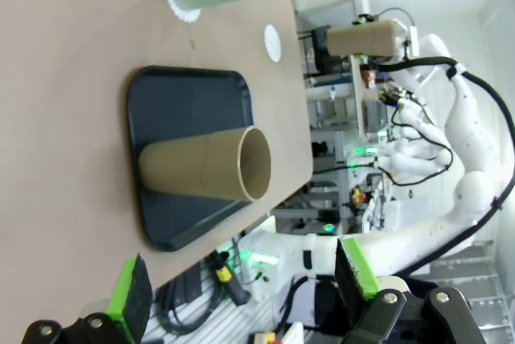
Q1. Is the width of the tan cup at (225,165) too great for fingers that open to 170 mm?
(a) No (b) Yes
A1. a

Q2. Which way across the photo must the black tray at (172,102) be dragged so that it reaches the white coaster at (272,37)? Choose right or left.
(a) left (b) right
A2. b

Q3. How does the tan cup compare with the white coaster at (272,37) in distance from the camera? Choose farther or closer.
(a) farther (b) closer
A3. b

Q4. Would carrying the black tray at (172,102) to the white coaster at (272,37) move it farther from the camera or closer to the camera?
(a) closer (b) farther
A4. b

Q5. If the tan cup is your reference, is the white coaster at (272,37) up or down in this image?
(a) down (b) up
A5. b

